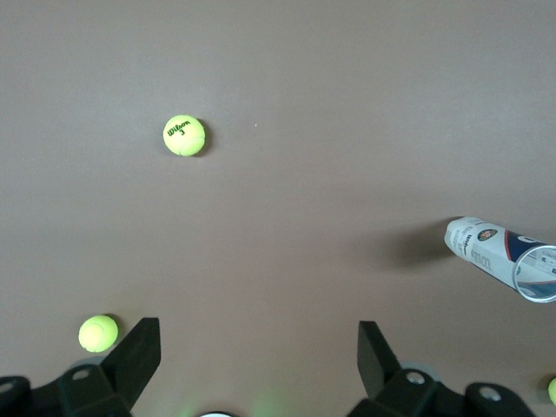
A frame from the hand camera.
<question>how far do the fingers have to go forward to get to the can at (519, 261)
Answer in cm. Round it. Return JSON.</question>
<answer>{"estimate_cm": 26}</answer>
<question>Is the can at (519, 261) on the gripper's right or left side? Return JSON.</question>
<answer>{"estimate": "right"}</answer>
